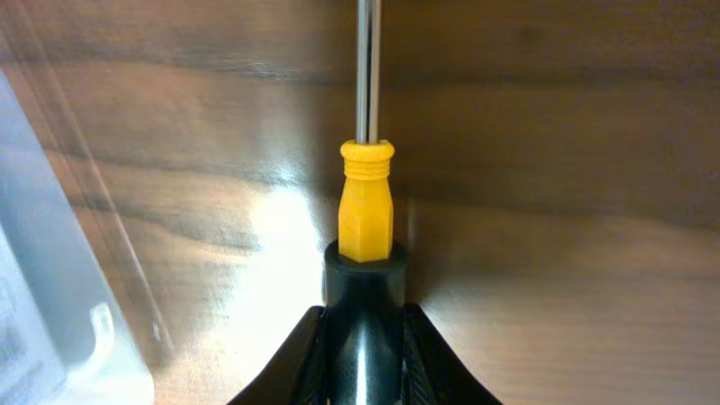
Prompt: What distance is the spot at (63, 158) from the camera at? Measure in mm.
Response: Approx. 93 mm.

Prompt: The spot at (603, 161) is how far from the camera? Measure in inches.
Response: Approx. 3 in.

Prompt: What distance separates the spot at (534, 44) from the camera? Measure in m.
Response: Approx. 0.07 m.

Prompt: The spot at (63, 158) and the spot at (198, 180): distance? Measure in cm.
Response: Approx. 4 cm.

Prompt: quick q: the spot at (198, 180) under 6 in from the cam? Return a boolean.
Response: True

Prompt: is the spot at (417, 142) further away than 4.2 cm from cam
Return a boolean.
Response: True

